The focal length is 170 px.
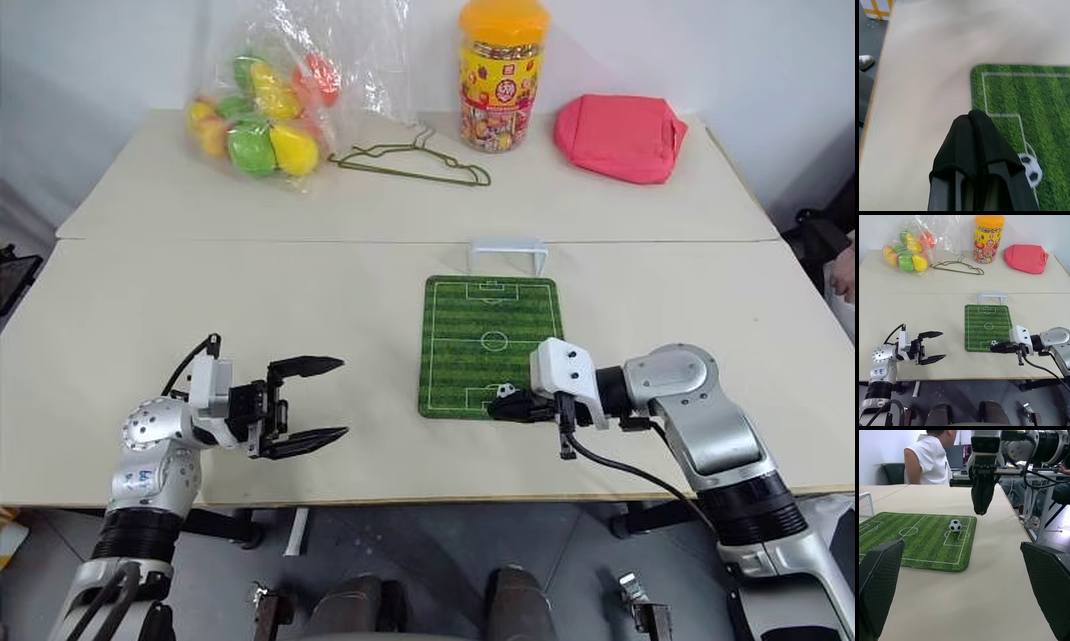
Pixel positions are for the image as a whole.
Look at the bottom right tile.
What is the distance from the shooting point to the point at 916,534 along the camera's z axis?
29.8 centimetres

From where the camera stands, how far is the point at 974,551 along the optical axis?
25.1 cm

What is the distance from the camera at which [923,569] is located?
20.9 centimetres

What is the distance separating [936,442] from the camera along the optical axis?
1.103 meters

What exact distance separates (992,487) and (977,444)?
6.8cm

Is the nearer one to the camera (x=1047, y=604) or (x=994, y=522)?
(x=1047, y=604)

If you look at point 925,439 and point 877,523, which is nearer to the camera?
point 877,523

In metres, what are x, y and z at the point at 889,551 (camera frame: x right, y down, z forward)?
(-0.034, 0.007, 0.075)

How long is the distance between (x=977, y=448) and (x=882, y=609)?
0.864ft

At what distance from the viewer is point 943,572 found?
0.672ft

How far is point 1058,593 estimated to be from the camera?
7.1cm

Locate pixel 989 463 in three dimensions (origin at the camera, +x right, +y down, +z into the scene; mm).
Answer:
(39, -113, 274)

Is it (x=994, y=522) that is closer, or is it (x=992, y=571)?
(x=992, y=571)

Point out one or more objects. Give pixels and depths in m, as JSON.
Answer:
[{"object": "person", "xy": [929, 460], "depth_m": 1.098}]

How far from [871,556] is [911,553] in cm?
17.6

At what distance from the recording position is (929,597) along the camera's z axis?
0.549 ft

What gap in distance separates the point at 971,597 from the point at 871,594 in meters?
0.122

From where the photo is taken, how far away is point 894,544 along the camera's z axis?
0.273 feet
